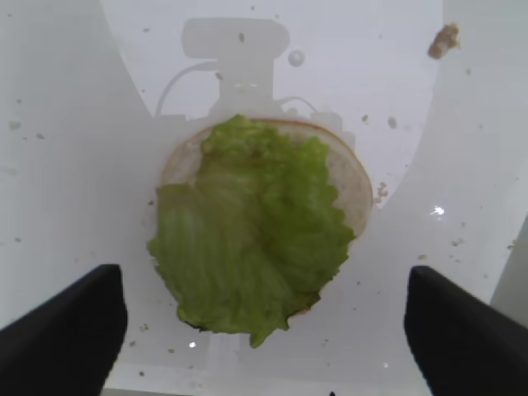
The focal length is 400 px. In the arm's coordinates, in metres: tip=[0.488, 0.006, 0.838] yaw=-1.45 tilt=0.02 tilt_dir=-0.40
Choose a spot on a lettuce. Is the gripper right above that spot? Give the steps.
Lettuce: pixel (248, 247)
Going straight down, the gripper lands at: (264, 236)
Gap right in the picture ≈ -0.007 m
Gap up in the picture ≈ -0.006 m
Picture right, in the arm's axes = (cos(yaw), sin(yaw)) = (cos(-1.45), sin(-1.45)) = (0.121, -0.993)
Picture up, in the arm's axes = (-sin(yaw), cos(yaw)) = (0.993, 0.121)
Move = gap right * picture right + gap up * picture up = -0.007 * (0.121, -0.993) + (-0.006) * (0.993, 0.121) = (-0.007, 0.006) m
New position = tip + move = (0.488, 0.006) + (-0.007, 0.006) = (0.481, 0.012) m
Length of the move = sqrt((-0.007)^2 + 0.006^2) = 0.009 m
Lined up (within 0.02 m)? 0.009 < 0.02, so yes
